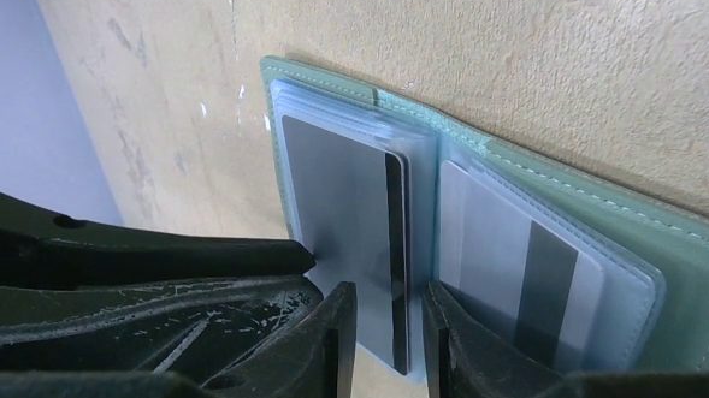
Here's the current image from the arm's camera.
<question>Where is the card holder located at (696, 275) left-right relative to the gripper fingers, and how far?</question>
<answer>5.7 cm to the right.</answer>
